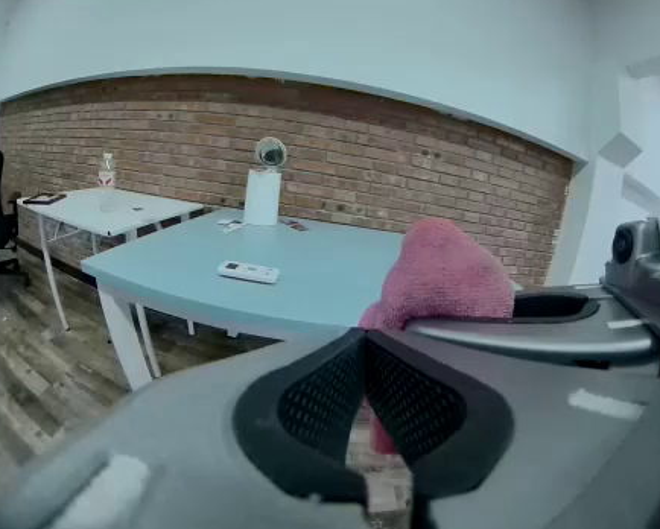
how far between the surface at (199, 28) and the surface at (364, 158)
Roughly is fine. Spell it out.
forty-three inches
How much distance lies between the surface at (219, 319) and the surface at (169, 257), point to point? Roughly is fine. Spell it out.
ten inches
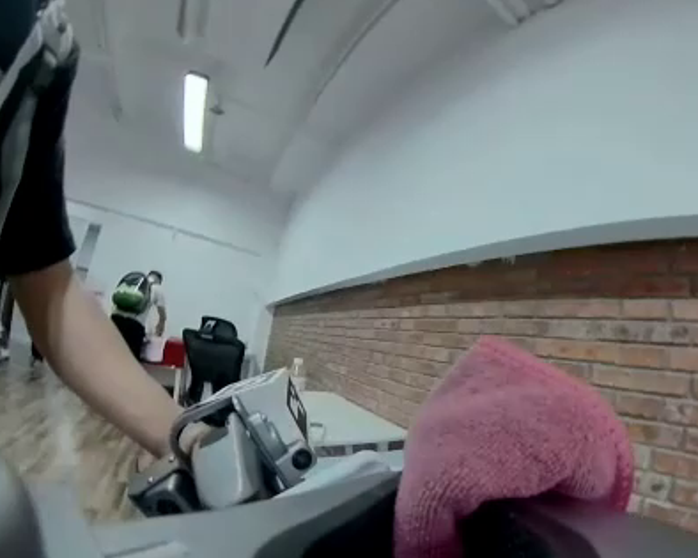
how far between the surface at (675, 394) and the surface at (672, 309)
Roughly is fine. Spell it out.
eight inches
How much distance lies between the surface at (617, 325) and the surface at (231, 199), point to point? Roughly is fine. Spell it out.
one hundred eighty-five inches
